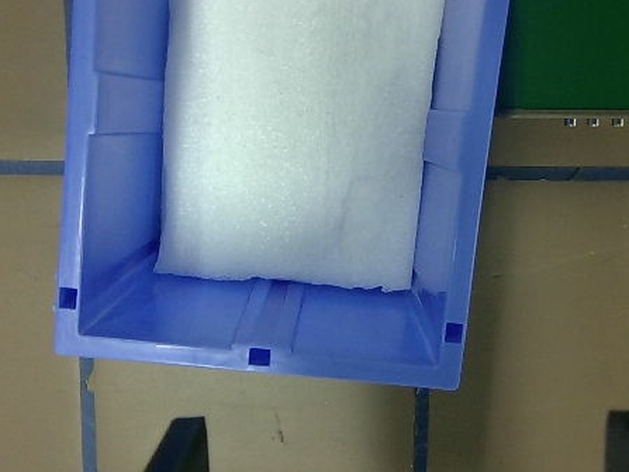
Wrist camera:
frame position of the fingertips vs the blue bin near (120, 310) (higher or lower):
Lower
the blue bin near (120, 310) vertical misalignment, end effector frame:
Down: 26 mm
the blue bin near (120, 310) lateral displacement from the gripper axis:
Left: 140 mm
